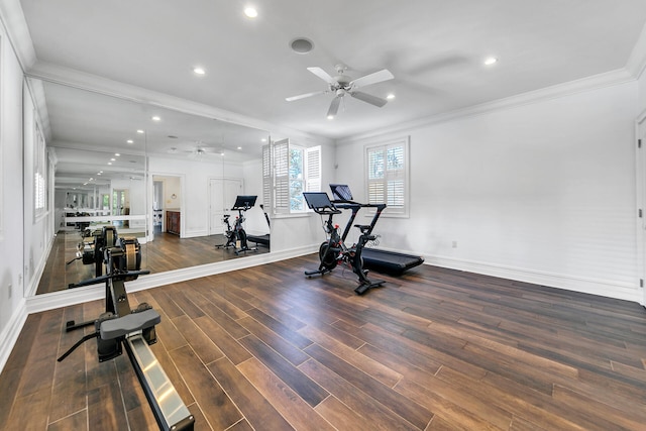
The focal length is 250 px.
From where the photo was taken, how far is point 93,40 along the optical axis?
2.57 meters

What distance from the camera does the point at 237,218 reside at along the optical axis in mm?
5230

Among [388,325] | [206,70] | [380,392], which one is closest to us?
[380,392]

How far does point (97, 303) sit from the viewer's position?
10.5 ft

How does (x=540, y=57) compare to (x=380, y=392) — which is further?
(x=540, y=57)

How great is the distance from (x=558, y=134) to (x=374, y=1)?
11.4ft

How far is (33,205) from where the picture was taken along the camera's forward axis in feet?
10.1

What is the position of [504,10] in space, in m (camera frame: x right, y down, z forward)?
(1.60, -1.81, 2.24)

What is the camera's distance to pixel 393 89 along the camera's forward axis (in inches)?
148

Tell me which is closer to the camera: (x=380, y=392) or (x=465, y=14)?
(x=380, y=392)

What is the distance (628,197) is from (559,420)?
3.43 metres

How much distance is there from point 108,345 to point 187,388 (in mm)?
633

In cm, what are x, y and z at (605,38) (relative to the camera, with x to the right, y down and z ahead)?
(294, -184, 263)

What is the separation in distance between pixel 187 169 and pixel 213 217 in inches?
40.4

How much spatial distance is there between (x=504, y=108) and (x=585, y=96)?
94cm

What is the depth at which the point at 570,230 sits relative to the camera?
3637 millimetres

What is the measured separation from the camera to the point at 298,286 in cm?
386

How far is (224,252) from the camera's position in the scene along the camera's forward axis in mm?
4809

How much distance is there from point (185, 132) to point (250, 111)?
1.20 metres

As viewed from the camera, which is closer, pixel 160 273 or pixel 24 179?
pixel 24 179

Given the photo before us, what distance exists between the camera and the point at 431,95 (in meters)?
3.98

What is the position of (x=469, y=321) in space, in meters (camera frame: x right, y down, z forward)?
(1.57, 1.13, 2.70)

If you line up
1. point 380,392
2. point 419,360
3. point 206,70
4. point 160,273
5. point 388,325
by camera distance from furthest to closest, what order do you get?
point 160,273 > point 206,70 > point 388,325 > point 419,360 > point 380,392
